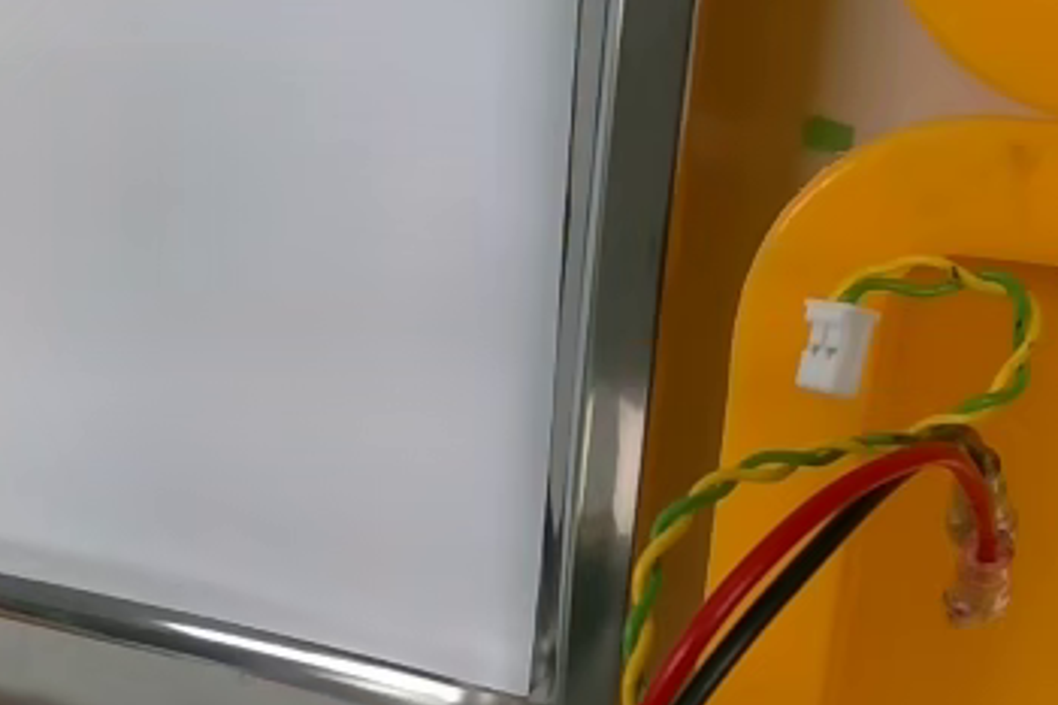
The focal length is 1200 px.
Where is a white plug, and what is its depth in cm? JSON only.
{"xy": [838, 346], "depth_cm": 13.6}
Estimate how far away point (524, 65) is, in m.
0.198
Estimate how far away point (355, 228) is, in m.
0.217
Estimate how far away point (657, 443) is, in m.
0.220
